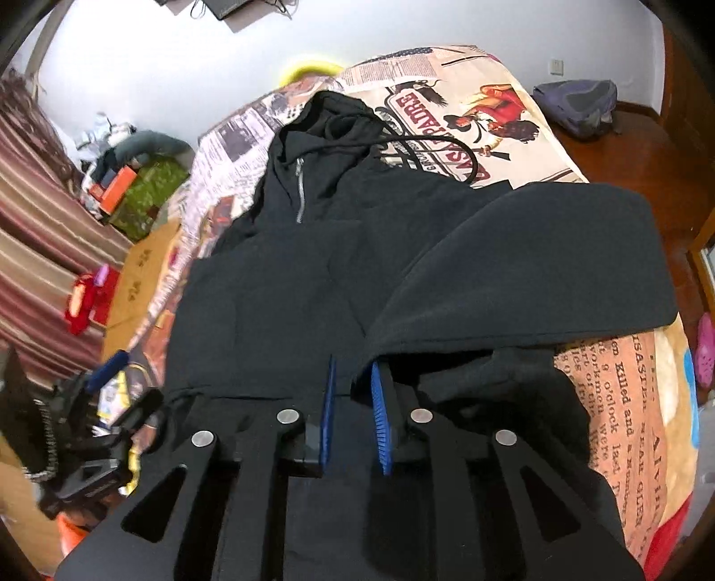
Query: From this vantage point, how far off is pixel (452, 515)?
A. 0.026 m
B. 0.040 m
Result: B
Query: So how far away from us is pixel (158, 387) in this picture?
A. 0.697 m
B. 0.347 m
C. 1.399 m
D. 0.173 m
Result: B
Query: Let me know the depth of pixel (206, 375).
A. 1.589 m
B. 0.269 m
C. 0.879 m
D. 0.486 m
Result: B
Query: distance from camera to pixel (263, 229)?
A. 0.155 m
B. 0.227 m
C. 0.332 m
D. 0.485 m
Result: C
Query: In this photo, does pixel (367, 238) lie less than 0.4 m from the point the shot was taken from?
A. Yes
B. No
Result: A
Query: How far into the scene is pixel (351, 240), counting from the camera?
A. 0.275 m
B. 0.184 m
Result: A
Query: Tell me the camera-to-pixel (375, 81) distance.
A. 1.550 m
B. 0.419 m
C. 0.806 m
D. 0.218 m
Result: B
